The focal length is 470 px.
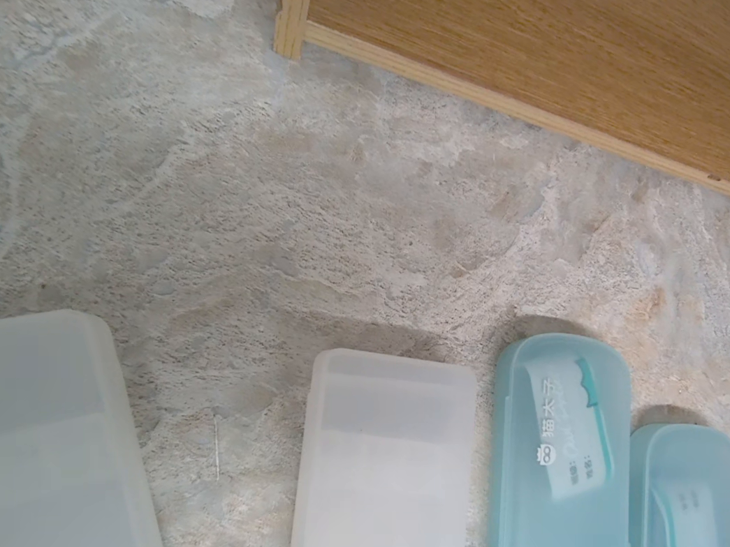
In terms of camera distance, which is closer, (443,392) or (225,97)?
(443,392)

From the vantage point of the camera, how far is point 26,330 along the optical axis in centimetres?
15.9

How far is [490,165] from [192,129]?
13.5 centimetres

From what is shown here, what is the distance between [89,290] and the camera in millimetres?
191

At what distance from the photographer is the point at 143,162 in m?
0.204

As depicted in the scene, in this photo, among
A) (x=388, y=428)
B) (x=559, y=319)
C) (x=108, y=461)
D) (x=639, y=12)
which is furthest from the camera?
(x=639, y=12)

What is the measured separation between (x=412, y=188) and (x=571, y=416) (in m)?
0.128

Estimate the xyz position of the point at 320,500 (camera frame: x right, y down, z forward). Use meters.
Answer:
(-0.016, 0.083, 0.177)

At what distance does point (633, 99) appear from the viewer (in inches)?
9.67

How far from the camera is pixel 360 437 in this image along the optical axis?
181 mm

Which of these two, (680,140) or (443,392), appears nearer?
(443,392)

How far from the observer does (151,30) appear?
0.216 meters

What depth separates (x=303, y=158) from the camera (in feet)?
0.721

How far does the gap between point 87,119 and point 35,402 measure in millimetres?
100

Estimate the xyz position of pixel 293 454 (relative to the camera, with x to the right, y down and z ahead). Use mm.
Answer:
(-29, 70, 192)

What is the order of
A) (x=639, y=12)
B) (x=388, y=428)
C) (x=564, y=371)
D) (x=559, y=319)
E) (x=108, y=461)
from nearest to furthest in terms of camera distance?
(x=108, y=461) → (x=388, y=428) → (x=564, y=371) → (x=559, y=319) → (x=639, y=12)

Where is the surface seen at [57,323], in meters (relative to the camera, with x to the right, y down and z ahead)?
(-0.092, 0.016, 0.162)

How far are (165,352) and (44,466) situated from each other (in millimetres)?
50

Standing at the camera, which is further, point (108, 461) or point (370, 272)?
point (370, 272)

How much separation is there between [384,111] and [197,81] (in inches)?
3.05

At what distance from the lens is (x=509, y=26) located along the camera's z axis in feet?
0.764

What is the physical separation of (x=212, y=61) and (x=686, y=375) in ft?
0.946

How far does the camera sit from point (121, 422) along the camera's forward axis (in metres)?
0.166
